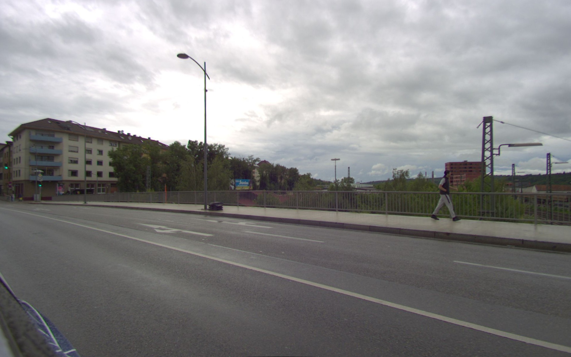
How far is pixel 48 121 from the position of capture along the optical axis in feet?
239

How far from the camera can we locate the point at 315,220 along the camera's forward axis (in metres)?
11.5

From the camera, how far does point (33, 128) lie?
219 feet

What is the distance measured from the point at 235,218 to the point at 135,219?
15.0ft

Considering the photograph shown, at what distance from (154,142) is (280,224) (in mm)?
75657

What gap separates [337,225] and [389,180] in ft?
115

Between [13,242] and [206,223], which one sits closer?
[13,242]

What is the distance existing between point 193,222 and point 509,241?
415 inches

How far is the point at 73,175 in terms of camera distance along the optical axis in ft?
243

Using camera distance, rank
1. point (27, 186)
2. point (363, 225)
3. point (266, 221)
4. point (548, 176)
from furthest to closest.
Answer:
point (27, 186) > point (548, 176) > point (266, 221) > point (363, 225)

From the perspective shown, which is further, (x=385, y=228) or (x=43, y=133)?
(x=43, y=133)

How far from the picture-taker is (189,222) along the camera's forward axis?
474 inches

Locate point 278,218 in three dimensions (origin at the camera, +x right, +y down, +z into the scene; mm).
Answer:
(-125, 1716, 12781)

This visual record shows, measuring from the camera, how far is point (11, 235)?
30.2ft

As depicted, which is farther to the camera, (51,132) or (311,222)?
(51,132)

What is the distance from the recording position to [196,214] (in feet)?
55.5

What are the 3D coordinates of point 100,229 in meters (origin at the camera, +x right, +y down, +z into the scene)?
(-6.08, 1.70, 10.02)

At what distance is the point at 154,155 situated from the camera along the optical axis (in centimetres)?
7460

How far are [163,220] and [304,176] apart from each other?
53.6 ft

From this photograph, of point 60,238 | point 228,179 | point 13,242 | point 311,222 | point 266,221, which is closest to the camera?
point 13,242

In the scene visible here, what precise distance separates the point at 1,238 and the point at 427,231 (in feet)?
40.9

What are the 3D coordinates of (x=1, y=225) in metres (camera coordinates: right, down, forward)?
(-11.12, 1.86, 11.80)

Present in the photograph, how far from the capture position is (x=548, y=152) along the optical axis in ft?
142
